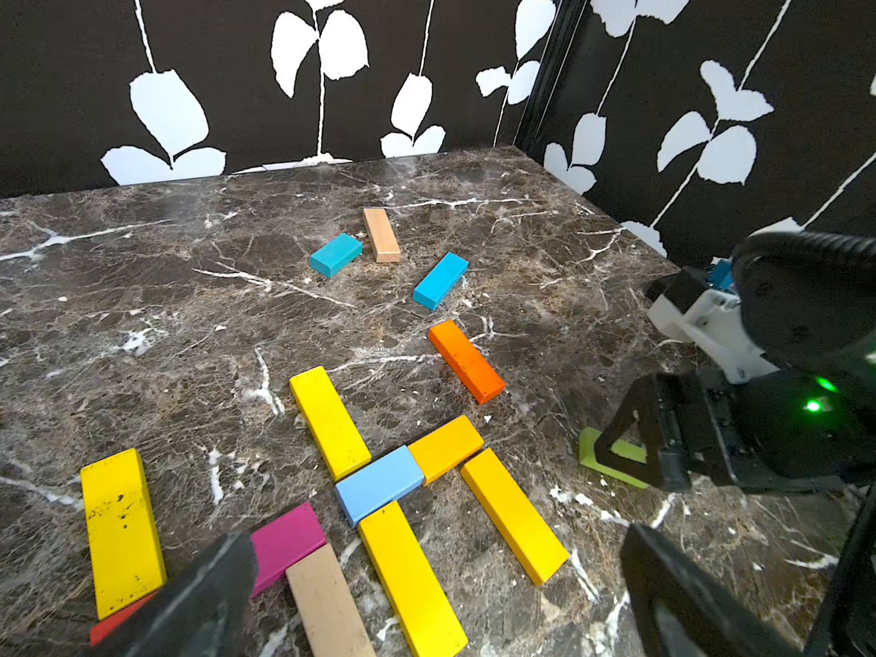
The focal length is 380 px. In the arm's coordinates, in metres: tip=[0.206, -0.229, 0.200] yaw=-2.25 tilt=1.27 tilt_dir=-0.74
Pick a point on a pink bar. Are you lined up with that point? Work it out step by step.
Pink bar: pixel (290, 537)
Spot straight below the gripper: (368, 654)
Gap right in the picture ≈ -0.057 m
Gap up in the picture ≈ 0.054 m
Picture right, in the arm's axes = (cos(yaw), sin(yaw)) = (cos(-2.25), sin(-2.25)) = (-0.628, -0.778)
Picture up, in the arm's axes = (-sin(yaw), cos(yaw)) = (0.778, -0.628)
Move = gap right × picture right + gap up × picture up = -0.057 × (-0.628, -0.778) + 0.054 × (0.778, -0.628) = (0.078, 0.010) m
Goal = tip + move = (0.206, -0.229) + (0.078, 0.010) = (0.284, -0.219) m
Distance to move = √(0.078² + 0.010²) = 0.079 m
Lined up (within 0.02 m)? 0.079 ≥ 0.02, so no
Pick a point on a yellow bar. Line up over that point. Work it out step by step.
Yellow bar: pixel (432, 630)
Spot straight below the gripper: (368, 654)
Gap right in the picture ≈ 0.037 m
Gap up in the picture ≈ 0.012 m
Picture right, in the arm's axes = (cos(yaw), sin(yaw)) = (cos(-2.25), sin(-2.25)) = (-0.628, -0.778)
Picture up, in the arm's axes = (-sin(yaw), cos(yaw)) = (0.778, -0.628)
Move = gap right × picture right + gap up × picture up = 0.037 × (-0.628, -0.778) + 0.012 × (0.778, -0.628) = (-0.014, -0.036) m
Goal = tip + move = (0.206, -0.229) + (-0.014, -0.036) = (0.192, -0.265) m
Distance to move = √((-0.014)² + (-0.036)²) = 0.039 m
Lined up before moving (within 0.02 m)? 0.039 ≥ 0.02, so no
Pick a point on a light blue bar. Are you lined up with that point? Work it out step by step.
Light blue bar: pixel (383, 480)
Spot straight below the gripper: (368, 654)
Gap right in the picture ≈ -0.001 m
Gap up in the picture ≈ 0.095 m
Picture right, in the arm's axes = (cos(yaw), sin(yaw)) = (cos(-2.25), sin(-2.25)) = (-0.628, -0.778)
Picture up, in the arm's axes = (-sin(yaw), cos(yaw)) = (0.778, -0.628)
Move = gap right × picture right + gap up × picture up = -0.001 × (-0.628, -0.778) + 0.095 × (0.778, -0.628) = (0.075, -0.059) m
Goal = tip + move = (0.206, -0.229) + (0.075, -0.059) = (0.281, -0.288) m
Distance to move = √(0.075² + (-0.059)²) = 0.095 m
Lined up (within 0.02 m)? 0.095 ≥ 0.02, so no
